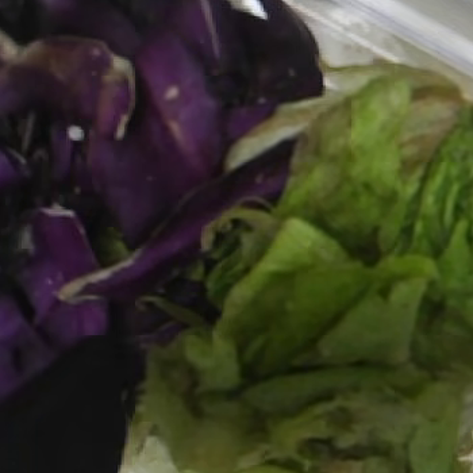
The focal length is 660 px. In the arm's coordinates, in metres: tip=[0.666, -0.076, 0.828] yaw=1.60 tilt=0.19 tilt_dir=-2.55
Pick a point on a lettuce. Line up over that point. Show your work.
Lettuce: at (389, 308)
Going straight down, the gripper lands at: (313, 374)
Offset right in the picture ≈ 0.013 m
Offset up in the picture ≈ 0.016 m
Picture right, in the arm's axes = (cos(yaw), sin(yaw)) = (cos(1.60), sin(1.60)) = (-0.029, 1.000)
Picture up, in the arm's axes = (-sin(yaw), cos(yaw)) = (-1.000, -0.029)
Move = offset right × picture right + offset up × picture up = 0.013 × (-0.029, 1.000) + 0.016 × (-1.000, -0.029) = (-0.016, 0.013) m
Goal = tip + move = (0.666, -0.076) + (-0.016, 0.013) = (0.650, -0.063) m
Length of the move = √((-0.016)² + 0.013²) = 0.021 m
Lined up already (within 0.02 m)? 0.021 ≥ 0.02, so no
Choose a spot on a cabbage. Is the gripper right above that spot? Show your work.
Cabbage: at (39, 175)
Going straight down, the gripper lands at: (313, 374)
Offset right in the picture ≈ -0.063 m
Offset up in the picture ≈ 0.033 m
Picture right, in the arm's axes = (cos(yaw), sin(yaw)) = (cos(1.60), sin(1.60)) = (-0.029, 1.000)
Picture up, in the arm's axes = (-sin(yaw), cos(yaw)) = (-1.000, -0.029)
Move = offset right × picture right + offset up × picture up = -0.063 × (-0.029, 1.000) + 0.033 × (-1.000, -0.029) = (-0.031, -0.064) m
Goal = tip + move = (0.666, -0.076) + (-0.031, -0.064) = (0.635, -0.140) m
Length of the move = √((-0.031)² + (-0.064)²) = 0.071 m
Lined up (within 0.02 m)? 0.071 ≥ 0.02, so no
